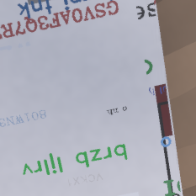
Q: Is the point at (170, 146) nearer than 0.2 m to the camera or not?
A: No.
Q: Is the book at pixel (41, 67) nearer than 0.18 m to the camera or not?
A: No.
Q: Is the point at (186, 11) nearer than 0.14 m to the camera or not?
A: No.
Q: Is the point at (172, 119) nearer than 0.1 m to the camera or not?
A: No.
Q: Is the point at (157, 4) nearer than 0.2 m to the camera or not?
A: No.
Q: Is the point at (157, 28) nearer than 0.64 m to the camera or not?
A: Yes.
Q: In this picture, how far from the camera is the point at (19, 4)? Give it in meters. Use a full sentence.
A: Seen from the camera, the point at (19, 4) lies at a depth of 0.282 m.
